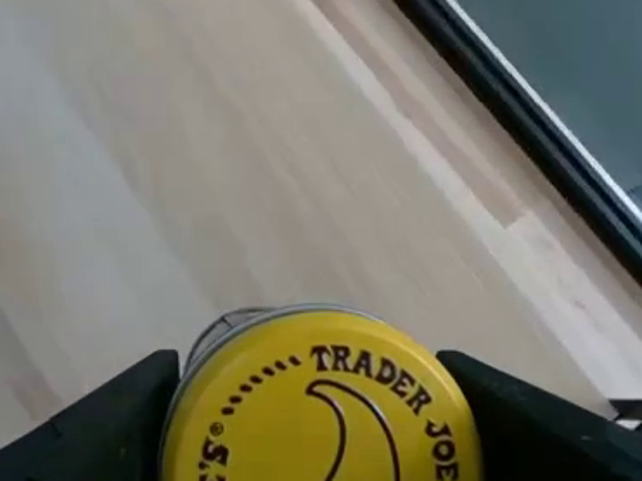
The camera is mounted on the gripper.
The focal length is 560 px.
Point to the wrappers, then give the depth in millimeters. Can't see any wrappers
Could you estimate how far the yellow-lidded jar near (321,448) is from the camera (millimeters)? 80
